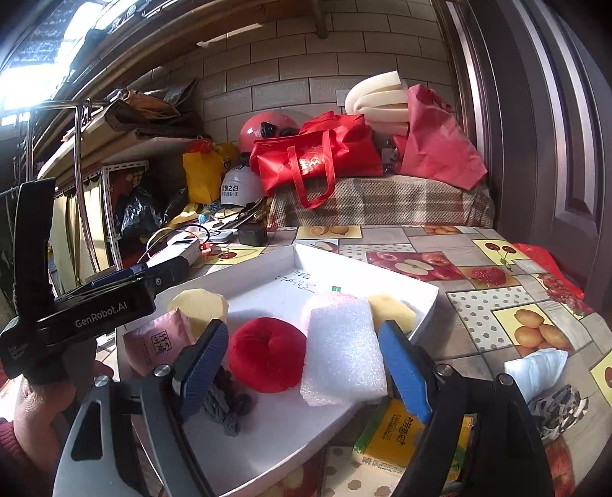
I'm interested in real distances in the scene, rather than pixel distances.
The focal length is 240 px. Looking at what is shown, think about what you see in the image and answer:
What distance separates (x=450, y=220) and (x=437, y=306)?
45.5 cm

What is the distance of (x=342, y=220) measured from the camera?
2.335 ft

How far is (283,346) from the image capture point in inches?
6.41

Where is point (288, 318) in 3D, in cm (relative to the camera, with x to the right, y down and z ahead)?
(-1.7, 6.9, 27.3)

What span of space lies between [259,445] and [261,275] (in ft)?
0.85

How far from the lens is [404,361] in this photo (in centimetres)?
8.2

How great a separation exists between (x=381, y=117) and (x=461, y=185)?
1.114ft

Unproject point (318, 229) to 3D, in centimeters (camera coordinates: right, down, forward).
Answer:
(3.8, -7.2, 57.8)

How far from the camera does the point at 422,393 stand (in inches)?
2.49

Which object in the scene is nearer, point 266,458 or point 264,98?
point 266,458

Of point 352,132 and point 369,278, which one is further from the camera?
point 352,132

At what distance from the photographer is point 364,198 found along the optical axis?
67.3 centimetres

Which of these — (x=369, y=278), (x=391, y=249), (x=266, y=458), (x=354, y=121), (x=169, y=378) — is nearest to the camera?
(x=169, y=378)

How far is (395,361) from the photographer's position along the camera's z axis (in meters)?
0.09

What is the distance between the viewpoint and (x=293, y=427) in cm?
14.2

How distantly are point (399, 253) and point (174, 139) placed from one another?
2.793 feet

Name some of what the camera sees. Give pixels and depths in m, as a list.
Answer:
- red plush ball (268, 354): 0.157 m

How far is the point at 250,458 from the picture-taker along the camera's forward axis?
0.12m
